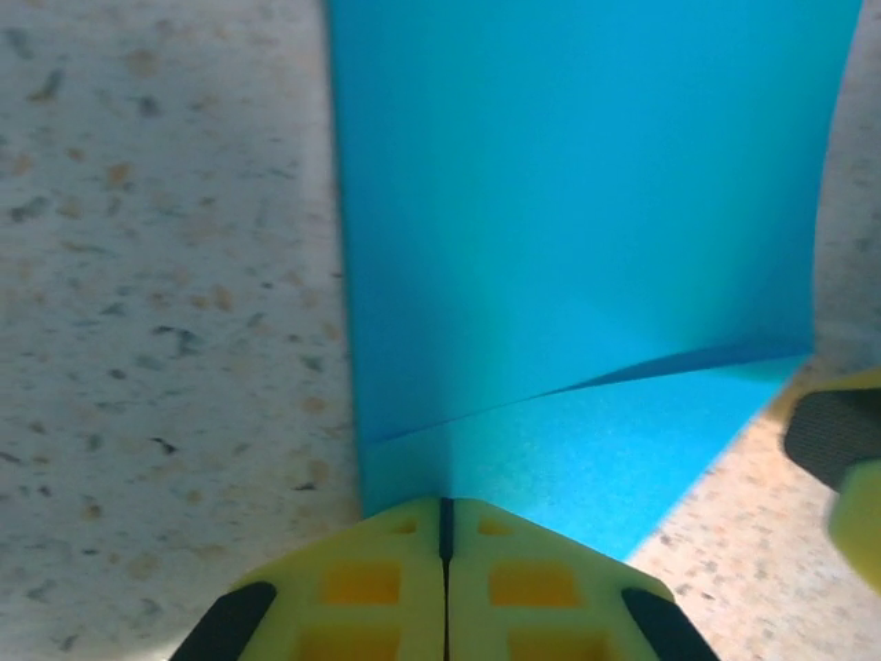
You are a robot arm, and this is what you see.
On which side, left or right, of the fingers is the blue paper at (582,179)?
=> right
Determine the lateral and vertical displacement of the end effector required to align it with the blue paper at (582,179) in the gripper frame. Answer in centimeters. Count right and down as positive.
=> 2.2, -5.5
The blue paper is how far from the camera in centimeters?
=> 8.8
